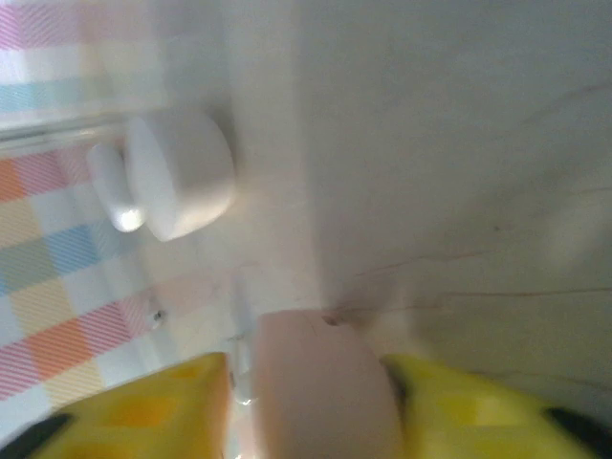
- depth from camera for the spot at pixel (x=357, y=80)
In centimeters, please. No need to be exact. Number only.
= 8
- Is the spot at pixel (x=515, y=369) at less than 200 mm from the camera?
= yes
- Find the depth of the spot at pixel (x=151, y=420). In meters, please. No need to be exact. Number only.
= 0.07
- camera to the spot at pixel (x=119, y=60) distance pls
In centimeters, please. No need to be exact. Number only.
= 20
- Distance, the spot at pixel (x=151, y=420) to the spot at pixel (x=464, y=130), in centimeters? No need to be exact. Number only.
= 8
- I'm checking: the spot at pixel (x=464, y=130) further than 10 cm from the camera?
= no
